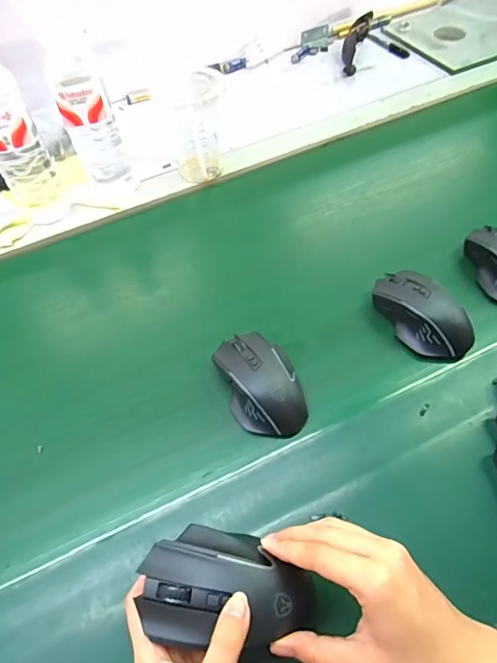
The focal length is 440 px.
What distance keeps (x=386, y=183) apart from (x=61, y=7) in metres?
0.546

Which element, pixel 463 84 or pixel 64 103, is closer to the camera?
pixel 64 103

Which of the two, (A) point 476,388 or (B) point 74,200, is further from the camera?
(B) point 74,200

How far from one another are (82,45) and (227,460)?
686mm

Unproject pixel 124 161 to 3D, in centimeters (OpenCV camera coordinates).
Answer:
(-17.0, -23.1, 60.0)

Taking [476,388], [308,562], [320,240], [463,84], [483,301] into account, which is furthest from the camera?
[463,84]

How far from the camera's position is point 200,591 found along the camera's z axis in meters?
0.271

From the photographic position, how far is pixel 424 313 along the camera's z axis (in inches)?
17.75

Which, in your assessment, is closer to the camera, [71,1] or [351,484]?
[351,484]

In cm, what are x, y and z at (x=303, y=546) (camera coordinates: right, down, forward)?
(3.6, 14.1, 28.3)

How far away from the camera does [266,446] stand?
1.361 feet

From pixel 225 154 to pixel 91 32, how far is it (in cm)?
29.2

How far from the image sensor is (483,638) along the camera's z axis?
0.857 feet

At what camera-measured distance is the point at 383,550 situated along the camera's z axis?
26.7 centimetres

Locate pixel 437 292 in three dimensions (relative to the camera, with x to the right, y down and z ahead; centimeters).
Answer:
(19.8, -4.0, 46.5)

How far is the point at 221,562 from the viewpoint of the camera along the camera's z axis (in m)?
0.282

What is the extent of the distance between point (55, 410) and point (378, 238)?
18.38 inches

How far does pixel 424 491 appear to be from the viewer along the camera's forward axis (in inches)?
15.10

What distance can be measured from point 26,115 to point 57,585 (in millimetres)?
505

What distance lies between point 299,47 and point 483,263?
602mm

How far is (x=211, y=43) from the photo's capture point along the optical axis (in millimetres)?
786

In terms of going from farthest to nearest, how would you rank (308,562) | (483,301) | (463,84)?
(463,84), (483,301), (308,562)

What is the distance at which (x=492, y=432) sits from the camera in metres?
0.408
